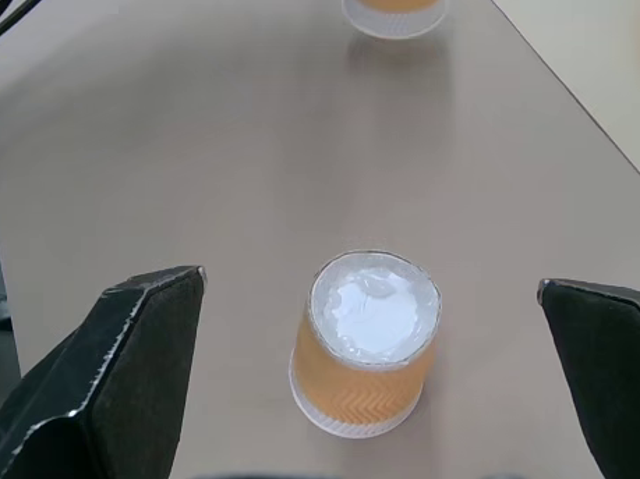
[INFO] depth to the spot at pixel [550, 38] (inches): 16.9
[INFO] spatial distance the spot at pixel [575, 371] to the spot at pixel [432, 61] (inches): 14.0
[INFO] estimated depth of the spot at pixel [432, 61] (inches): 16.1
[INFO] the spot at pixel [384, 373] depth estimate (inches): 8.3
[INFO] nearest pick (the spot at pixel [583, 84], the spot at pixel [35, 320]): spot at pixel [35, 320]
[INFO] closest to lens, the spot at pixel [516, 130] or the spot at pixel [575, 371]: spot at pixel [575, 371]
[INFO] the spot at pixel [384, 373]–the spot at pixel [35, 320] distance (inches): 7.6
